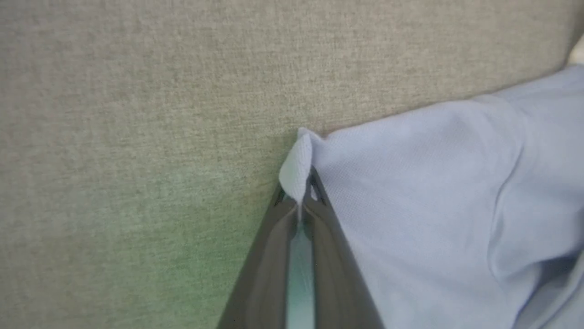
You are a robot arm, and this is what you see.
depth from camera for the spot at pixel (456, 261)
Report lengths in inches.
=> 4.6 inches
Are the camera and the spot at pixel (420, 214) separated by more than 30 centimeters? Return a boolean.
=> false
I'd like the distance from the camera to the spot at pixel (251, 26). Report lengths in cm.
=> 9.0 centimeters
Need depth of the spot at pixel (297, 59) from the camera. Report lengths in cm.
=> 9.4 centimeters
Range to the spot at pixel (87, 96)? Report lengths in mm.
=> 83 millimeters
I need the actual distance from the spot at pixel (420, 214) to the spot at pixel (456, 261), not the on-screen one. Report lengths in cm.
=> 3.8 centimeters
